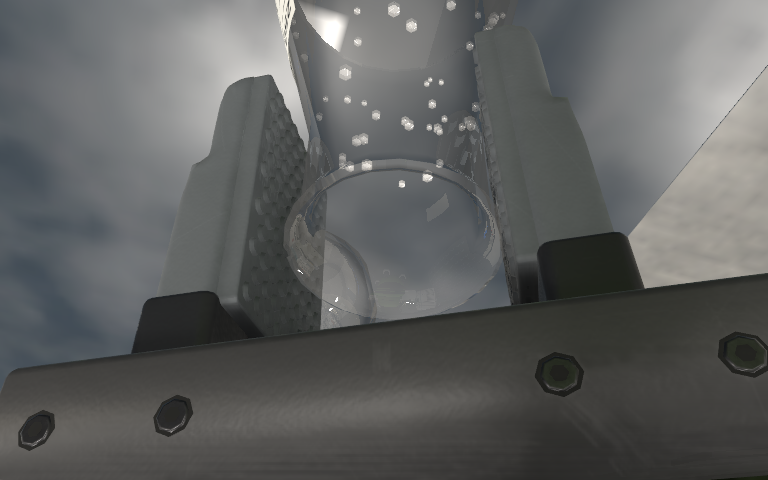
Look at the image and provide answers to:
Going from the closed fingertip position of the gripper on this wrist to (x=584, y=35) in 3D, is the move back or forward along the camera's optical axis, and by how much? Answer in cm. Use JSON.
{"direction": "forward", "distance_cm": 9.6}

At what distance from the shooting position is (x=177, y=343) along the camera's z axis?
0.08m

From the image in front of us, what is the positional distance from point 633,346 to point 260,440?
0.133 ft

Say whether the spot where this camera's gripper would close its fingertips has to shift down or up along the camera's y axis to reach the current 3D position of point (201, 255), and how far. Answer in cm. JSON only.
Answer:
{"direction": "down", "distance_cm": 2.7}

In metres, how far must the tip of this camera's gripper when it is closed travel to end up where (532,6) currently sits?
0.12

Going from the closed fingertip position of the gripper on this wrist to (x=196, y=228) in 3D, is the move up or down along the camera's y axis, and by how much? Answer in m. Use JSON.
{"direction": "down", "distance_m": 0.023}

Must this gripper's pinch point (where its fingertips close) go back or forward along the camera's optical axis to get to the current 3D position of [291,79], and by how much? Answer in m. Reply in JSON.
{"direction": "forward", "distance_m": 0.111}

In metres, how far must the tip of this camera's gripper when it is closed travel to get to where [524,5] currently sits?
0.12

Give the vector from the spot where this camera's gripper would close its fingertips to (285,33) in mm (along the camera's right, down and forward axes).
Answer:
(-28, -32, 36)

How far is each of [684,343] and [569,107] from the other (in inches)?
1.79

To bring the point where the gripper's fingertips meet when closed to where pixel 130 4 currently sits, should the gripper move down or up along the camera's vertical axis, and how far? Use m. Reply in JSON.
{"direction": "up", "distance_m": 0.062}

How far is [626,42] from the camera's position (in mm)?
227

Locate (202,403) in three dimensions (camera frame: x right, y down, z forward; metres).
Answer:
(-0.021, 0.019, 0.069)

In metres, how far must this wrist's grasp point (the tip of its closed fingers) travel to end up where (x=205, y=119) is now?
0.15

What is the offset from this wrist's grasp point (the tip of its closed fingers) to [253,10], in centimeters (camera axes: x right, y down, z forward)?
(-4.9, -6.0, 9.2)

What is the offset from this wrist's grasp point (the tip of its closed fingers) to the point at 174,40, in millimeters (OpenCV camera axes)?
(-81, -52, 101)

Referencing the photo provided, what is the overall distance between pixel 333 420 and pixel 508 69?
66 millimetres

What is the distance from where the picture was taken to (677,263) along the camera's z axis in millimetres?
1434

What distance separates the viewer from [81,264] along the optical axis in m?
0.32

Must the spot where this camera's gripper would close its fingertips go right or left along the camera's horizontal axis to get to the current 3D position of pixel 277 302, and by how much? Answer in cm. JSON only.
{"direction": "left", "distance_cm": 1.9}
